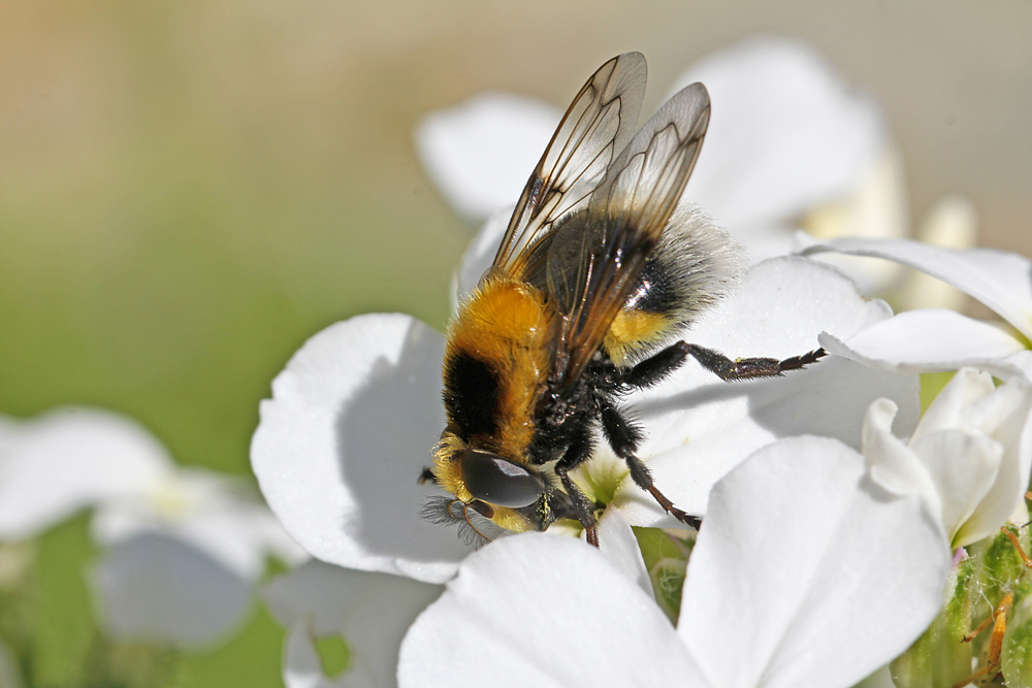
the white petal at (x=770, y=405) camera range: 0.061 metres
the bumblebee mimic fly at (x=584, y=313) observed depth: 0.062 metres
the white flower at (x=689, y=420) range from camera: 0.063 metres
